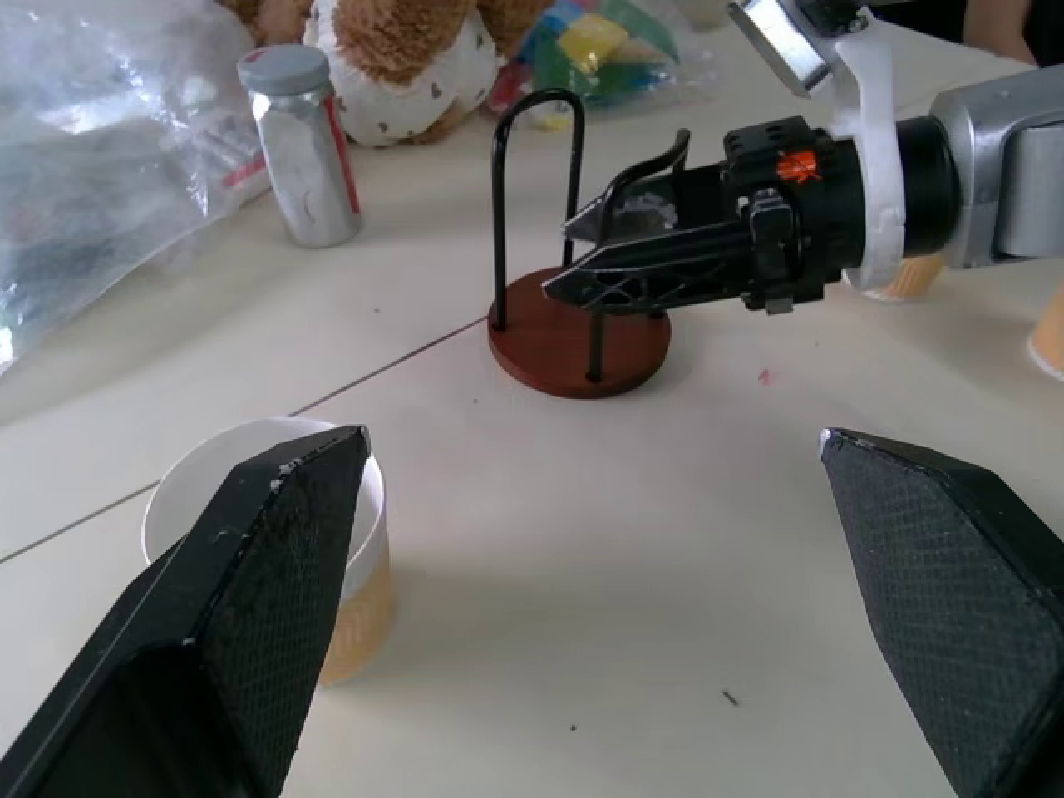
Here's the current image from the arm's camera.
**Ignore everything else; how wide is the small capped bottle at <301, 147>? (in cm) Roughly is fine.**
I'd estimate 5 cm.

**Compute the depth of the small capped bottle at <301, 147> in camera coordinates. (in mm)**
It's about 366 mm away.

